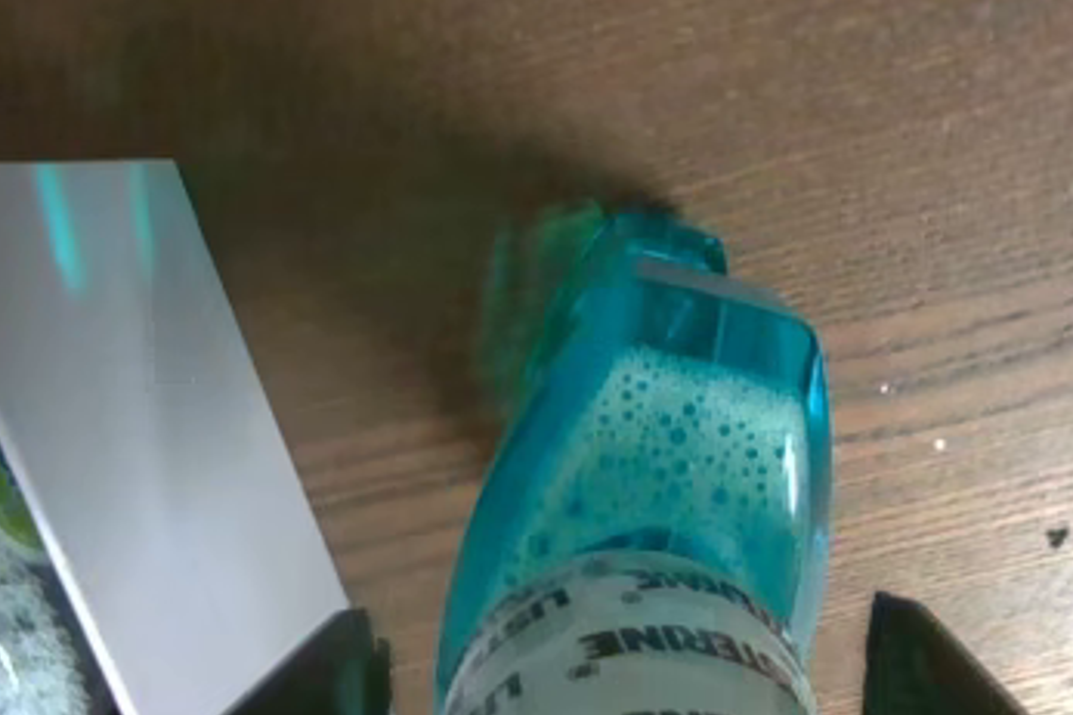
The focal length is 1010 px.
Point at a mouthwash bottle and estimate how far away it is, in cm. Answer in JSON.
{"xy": [626, 701], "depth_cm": 6.8}
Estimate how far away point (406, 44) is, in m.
0.22
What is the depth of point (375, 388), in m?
0.24
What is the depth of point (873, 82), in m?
0.22
